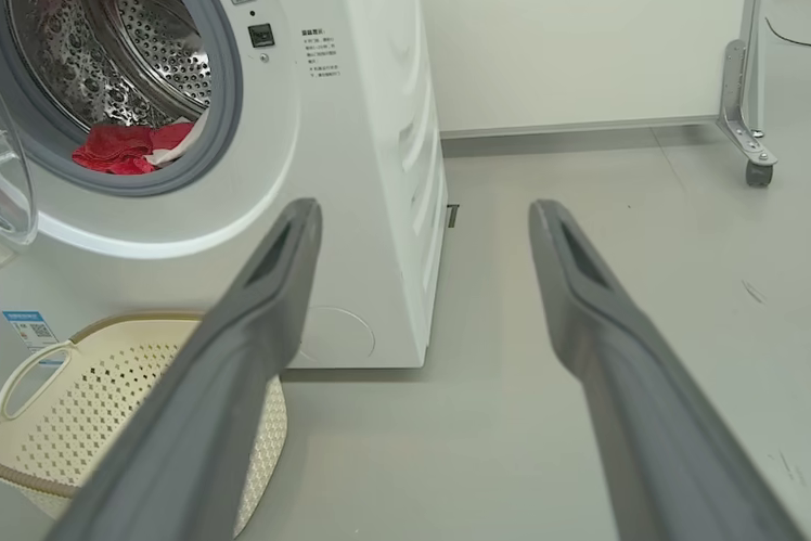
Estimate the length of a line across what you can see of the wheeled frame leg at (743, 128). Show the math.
True size ~ 25.5 cm
Edges: (725, 54), (758, 186)
Apparent size = sqrt((758 - 725)**2 + (186 - 54)**2) = 136 px
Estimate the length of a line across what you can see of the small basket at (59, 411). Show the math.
True size ~ 22.7 cm
Edges: (7, 484), (128, 316)
Apparent size = sqrt((128 - 7)**2 + (484 - 316)**2) = 207 px
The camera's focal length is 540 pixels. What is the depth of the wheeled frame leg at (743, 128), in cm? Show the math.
Distance = focal length * true size / apparent size = 540 * 25.5 / 136 = 101.2 cm
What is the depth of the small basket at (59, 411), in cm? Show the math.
Distance = focal length * true size / apparent size = 540 * 22.7 / 207 = 59.2 cm
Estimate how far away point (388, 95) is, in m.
0.561
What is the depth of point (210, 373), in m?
0.076
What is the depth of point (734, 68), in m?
1.006
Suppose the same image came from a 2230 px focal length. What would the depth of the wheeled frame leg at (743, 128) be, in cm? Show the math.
Distance = focal length * true size / apparent size = 2230 * 25.5 / 136 = 418.1 cm
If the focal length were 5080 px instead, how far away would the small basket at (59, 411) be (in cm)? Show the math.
Distance = focal length * true size / apparent size = 5080 * 22.7 / 207 = 557.1 cm
